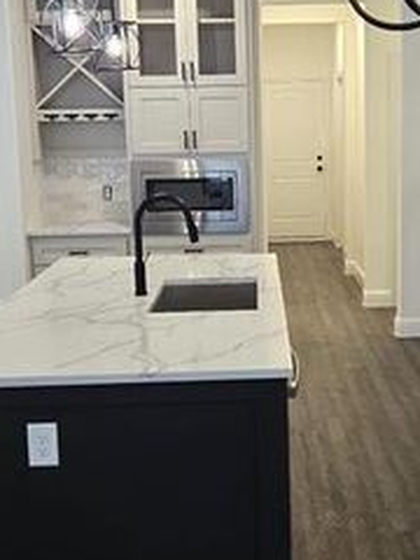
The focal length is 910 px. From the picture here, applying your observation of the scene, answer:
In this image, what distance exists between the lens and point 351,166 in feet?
28.6

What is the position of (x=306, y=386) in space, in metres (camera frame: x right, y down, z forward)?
(0.57, 0.62, 5.33)

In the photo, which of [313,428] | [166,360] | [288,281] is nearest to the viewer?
[166,360]

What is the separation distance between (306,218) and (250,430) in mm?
8824

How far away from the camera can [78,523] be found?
2.64m

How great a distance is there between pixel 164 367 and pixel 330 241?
29.0 ft

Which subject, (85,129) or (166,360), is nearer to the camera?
(166,360)

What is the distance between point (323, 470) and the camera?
159 inches

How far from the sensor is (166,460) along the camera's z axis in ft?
8.52

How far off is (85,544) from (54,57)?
13.9 feet

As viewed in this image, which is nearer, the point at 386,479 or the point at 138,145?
the point at 386,479

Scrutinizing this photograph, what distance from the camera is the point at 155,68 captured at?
18.9 ft

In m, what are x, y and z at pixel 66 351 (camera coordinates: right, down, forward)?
(-0.41, 0.20, 2.66)

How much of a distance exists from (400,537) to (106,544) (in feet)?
4.19

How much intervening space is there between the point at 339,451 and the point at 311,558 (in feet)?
3.40

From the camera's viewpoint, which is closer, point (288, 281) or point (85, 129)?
point (85, 129)

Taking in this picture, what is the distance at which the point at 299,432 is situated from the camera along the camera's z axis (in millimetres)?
4523

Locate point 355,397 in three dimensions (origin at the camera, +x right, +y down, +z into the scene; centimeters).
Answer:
(82, 66, 504)

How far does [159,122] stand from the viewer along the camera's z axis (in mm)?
5754

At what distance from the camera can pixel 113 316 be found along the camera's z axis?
3126mm

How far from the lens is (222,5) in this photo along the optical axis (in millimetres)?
5688

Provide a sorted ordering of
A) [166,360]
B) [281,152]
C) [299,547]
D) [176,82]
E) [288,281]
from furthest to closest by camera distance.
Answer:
[281,152] → [288,281] → [176,82] → [299,547] → [166,360]

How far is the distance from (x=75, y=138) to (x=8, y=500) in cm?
419
